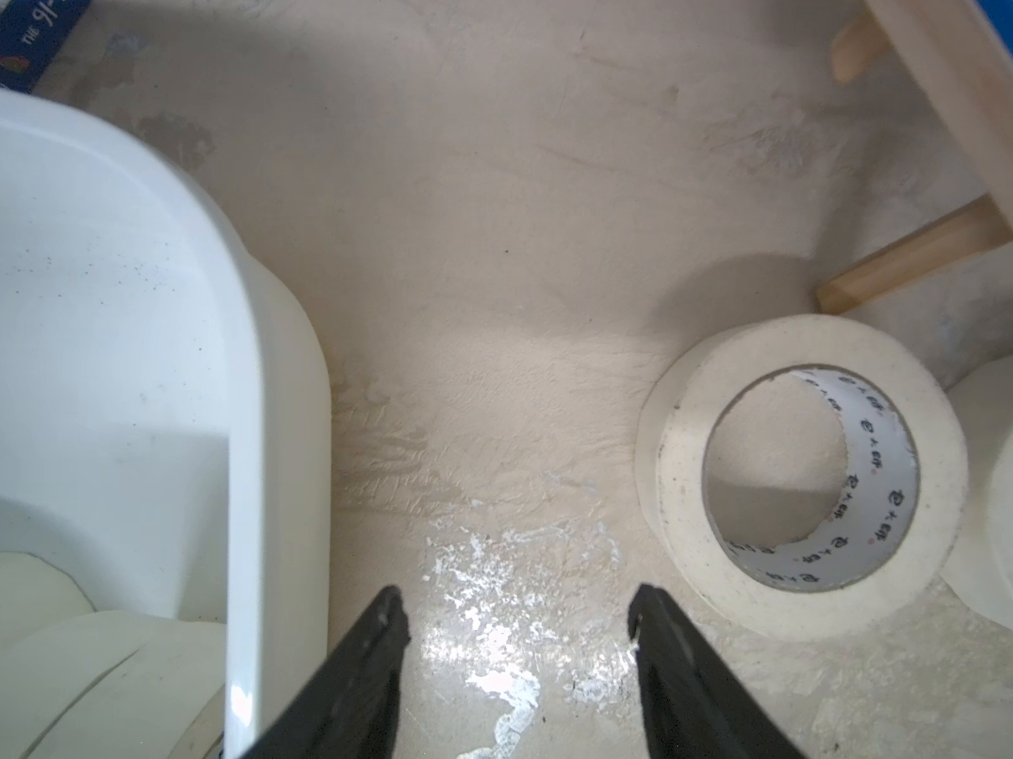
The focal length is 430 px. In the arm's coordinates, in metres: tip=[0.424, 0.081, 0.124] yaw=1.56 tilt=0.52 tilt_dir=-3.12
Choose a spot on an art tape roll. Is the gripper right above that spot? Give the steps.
Art tape roll: pixel (818, 587)
Spot straight below the gripper: (528, 501)
Offset right in the image ≈ 0.111 m
Offset up in the image ≈ -0.022 m
Image right, in the arm's axes = (cos(yaw), sin(yaw)) = (cos(1.56), sin(1.56)) = (0.011, 1.000)
Image up, in the arm's axes = (-sin(yaw), cos(yaw)) = (-1.000, 0.011)
Move = offset right × image right + offset up × image up = 0.111 × (0.011, 1.000) + (-0.022) × (-1.000, 0.011) = (0.023, 0.111) m
Goal = tip + move = (0.424, 0.081) + (0.023, 0.111) = (0.447, 0.192) m
Distance to move = √(0.023² + 0.111²) = 0.113 m
Lined up (within 0.02 m)? 0.113 ≥ 0.02, so no
